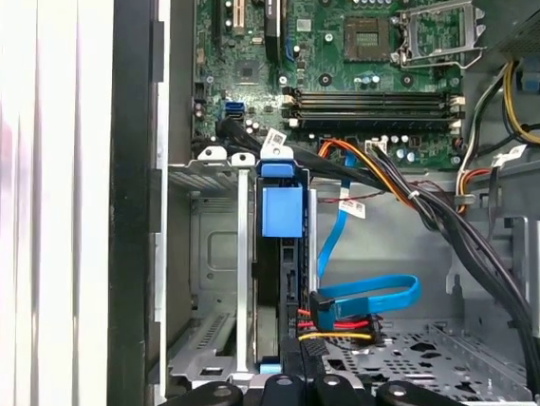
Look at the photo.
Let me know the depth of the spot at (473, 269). 0.232 m
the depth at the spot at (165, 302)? 0.188 m
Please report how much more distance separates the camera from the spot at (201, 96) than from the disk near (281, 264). 0.136 m
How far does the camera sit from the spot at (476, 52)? 0.320 m
